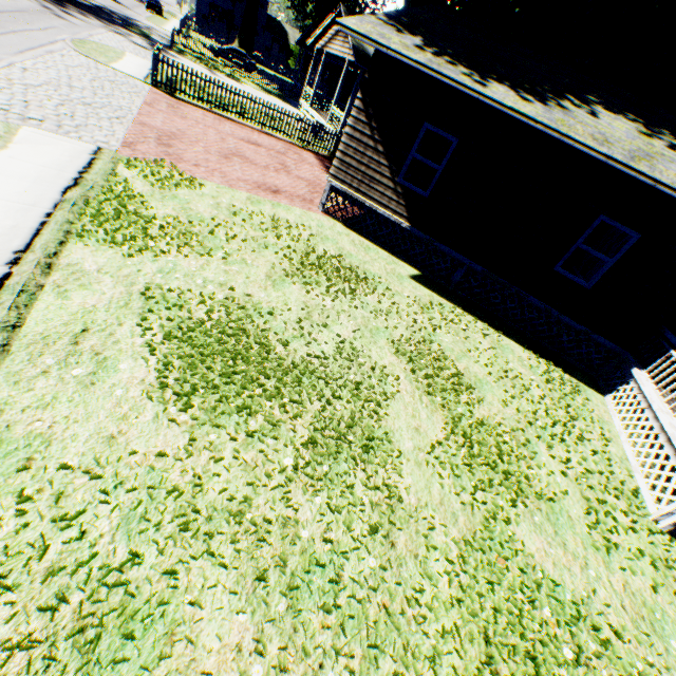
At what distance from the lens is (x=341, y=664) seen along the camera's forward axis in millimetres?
2803

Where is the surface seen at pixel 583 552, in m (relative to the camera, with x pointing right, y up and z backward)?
(3.44, -3.01, -4.73)

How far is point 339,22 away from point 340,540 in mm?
10351

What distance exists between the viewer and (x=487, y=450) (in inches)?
218

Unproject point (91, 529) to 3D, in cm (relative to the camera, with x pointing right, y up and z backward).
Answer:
(-205, -160, -281)

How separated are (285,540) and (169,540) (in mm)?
1058

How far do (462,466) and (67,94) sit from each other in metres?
14.4

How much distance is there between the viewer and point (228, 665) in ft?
8.32

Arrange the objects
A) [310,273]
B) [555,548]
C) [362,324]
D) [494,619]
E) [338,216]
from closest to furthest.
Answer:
[494,619]
[555,548]
[362,324]
[310,273]
[338,216]

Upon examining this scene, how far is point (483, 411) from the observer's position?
6359 millimetres

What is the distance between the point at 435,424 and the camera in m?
5.55

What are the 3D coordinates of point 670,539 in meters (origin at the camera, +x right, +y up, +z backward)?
(5.58, -3.38, -5.68)

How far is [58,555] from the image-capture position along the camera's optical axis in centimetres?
262

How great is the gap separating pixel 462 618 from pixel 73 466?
407cm

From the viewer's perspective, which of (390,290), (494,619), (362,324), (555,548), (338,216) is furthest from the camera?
(338,216)

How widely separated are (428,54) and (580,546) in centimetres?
1026

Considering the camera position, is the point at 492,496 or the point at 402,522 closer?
the point at 402,522

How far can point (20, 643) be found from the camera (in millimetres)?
2201

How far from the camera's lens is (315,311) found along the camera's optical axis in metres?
6.68

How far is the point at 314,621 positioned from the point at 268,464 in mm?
1503

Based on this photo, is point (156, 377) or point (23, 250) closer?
point (156, 377)

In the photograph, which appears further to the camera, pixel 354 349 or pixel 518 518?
pixel 354 349

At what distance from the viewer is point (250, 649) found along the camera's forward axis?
2654mm
